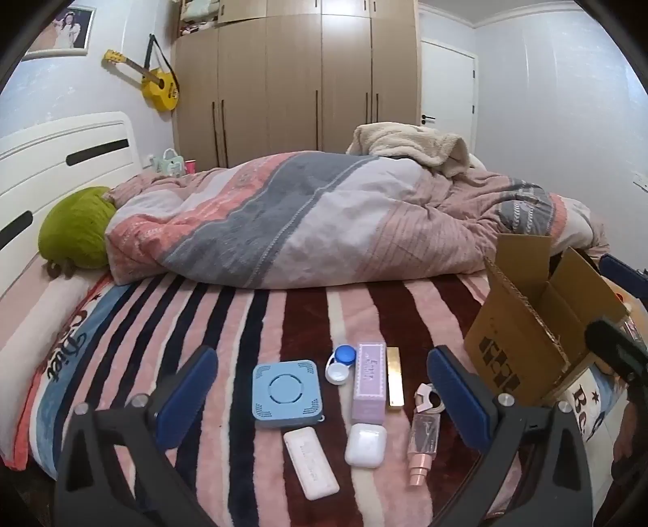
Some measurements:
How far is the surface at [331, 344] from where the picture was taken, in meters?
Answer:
0.347 m
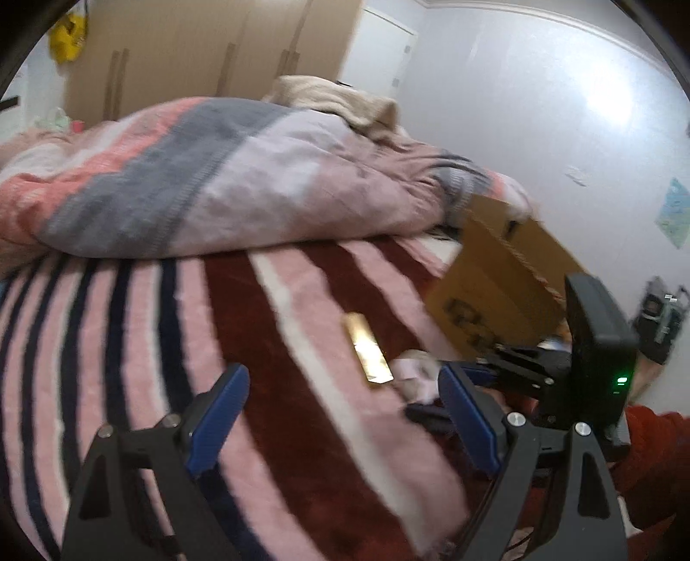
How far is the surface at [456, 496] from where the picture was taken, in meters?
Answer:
0.179 m
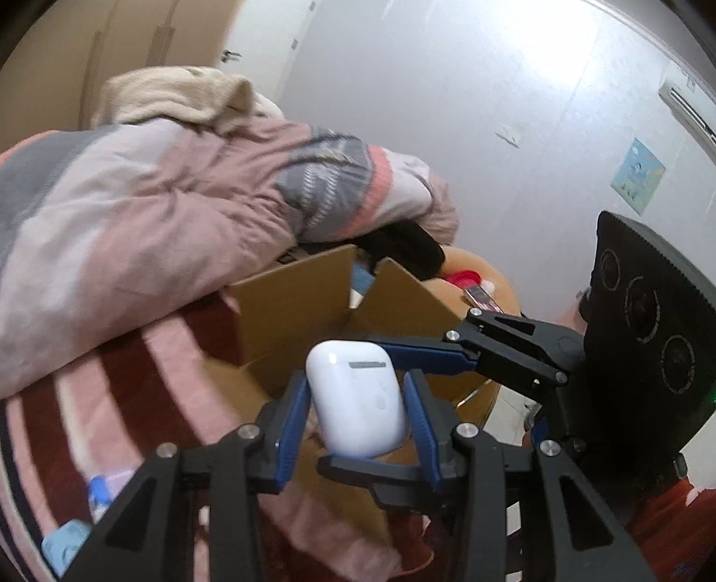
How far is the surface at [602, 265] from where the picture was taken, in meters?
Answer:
0.090 m
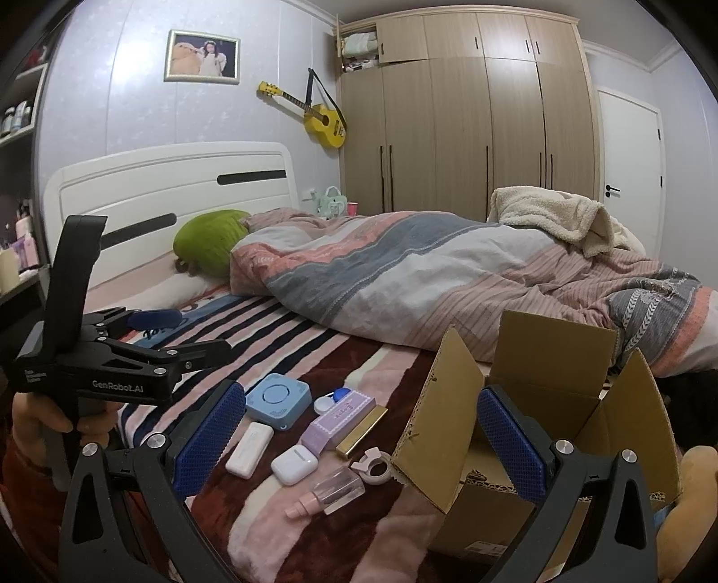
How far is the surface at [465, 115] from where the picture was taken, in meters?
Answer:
1.566 m
